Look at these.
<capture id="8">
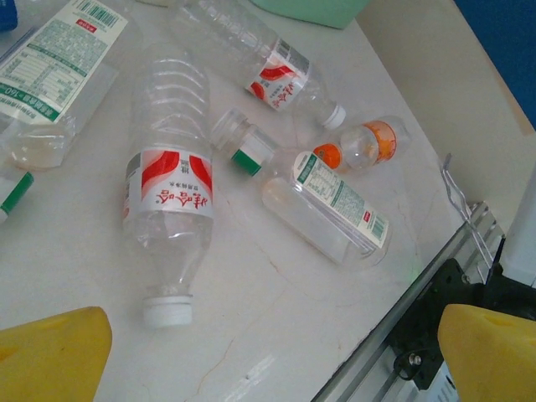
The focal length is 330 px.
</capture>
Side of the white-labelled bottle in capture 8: left.
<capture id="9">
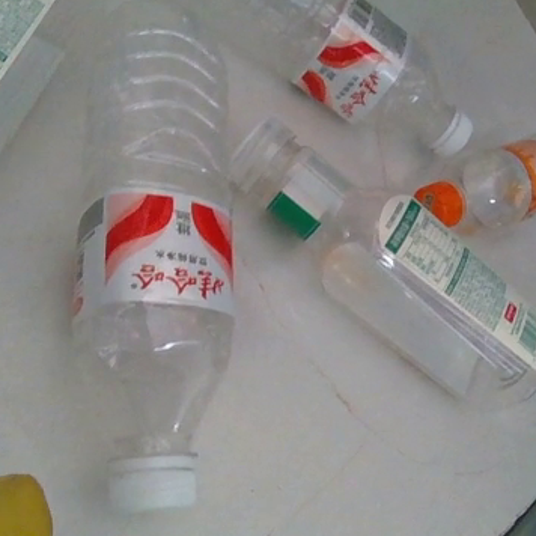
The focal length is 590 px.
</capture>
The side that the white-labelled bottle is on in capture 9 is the left.
